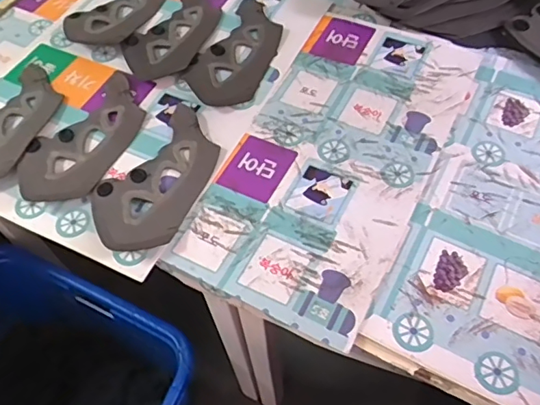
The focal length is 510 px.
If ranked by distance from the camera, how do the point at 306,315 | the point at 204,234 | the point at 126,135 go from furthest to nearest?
the point at 126,135 → the point at 204,234 → the point at 306,315

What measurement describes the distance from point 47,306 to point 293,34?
0.796 m

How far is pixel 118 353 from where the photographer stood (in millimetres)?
1155

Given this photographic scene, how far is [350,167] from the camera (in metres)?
0.632

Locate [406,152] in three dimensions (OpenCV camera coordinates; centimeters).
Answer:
(17.4, -6.4, 64.6)

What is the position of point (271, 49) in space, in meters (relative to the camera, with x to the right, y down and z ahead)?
(0.002, -0.229, 0.760)

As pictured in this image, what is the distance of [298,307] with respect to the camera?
52.8cm

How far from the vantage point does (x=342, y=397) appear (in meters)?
1.176

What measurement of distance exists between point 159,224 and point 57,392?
0.702 m

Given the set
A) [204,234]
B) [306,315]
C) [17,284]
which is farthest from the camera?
[17,284]

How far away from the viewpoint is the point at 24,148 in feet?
2.178

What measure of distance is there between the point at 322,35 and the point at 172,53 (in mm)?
228

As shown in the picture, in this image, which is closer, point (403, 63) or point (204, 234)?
point (204, 234)

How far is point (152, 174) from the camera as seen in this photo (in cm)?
63.1

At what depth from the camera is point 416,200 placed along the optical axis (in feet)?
1.985

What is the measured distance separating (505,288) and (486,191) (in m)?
0.130

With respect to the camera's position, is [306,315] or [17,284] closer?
[306,315]

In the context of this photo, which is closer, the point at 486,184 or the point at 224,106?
the point at 486,184

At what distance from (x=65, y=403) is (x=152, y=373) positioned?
0.607ft

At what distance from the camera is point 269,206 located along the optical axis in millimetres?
603

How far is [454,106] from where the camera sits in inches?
27.17

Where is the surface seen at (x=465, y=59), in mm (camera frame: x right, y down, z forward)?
(289, -211, 745)

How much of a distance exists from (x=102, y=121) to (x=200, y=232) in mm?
230
